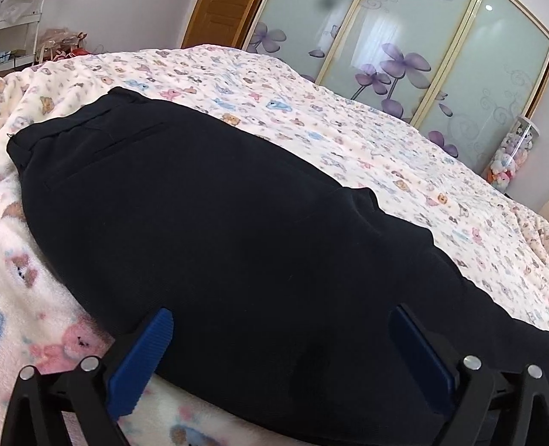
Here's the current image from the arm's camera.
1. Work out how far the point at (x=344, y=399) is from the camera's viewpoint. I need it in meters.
0.105 meters.
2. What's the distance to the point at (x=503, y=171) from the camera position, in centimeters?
143.0 centimeters.
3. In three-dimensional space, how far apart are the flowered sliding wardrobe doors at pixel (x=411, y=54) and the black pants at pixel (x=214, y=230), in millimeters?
2236 millimeters.
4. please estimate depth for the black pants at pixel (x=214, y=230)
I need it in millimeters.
151 millimeters.
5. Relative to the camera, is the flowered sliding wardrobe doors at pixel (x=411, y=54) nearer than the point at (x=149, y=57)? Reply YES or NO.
NO.
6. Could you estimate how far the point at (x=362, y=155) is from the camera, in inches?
18.5 inches.
